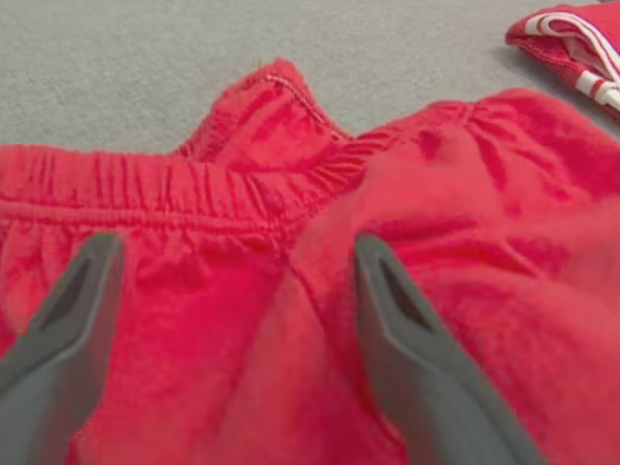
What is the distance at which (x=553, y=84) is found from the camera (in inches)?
13.56

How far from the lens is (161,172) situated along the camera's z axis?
0.132m

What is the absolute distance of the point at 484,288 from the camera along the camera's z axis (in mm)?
119

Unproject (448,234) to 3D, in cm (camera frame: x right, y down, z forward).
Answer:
(3.0, 0.0, 13.0)

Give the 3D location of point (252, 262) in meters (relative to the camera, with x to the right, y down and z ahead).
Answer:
(-0.013, 0.007, 0.128)

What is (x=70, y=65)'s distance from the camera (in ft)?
0.798

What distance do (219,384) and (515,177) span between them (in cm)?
9.4

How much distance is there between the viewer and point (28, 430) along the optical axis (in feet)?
0.217

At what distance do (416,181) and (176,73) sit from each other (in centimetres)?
15.8

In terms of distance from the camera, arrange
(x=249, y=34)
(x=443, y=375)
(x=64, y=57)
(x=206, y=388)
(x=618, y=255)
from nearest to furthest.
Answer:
1. (x=443, y=375)
2. (x=206, y=388)
3. (x=618, y=255)
4. (x=64, y=57)
5. (x=249, y=34)

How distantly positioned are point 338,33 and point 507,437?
0.283 metres

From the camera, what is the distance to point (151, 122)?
8.98 inches

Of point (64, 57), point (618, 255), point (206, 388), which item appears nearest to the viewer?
point (206, 388)

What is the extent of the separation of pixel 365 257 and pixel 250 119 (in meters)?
0.071

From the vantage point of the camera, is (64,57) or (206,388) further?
(64,57)

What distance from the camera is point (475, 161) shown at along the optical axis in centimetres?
15.1

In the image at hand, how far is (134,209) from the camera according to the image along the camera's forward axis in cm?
12.5

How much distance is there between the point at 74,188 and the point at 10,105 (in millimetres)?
118

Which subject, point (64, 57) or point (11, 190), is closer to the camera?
point (11, 190)

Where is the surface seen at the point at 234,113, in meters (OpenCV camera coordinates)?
(-0.021, -0.033, 0.156)

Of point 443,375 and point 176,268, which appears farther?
point 176,268

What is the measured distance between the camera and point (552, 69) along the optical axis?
0.336 meters

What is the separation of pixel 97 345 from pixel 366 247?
0.154 ft
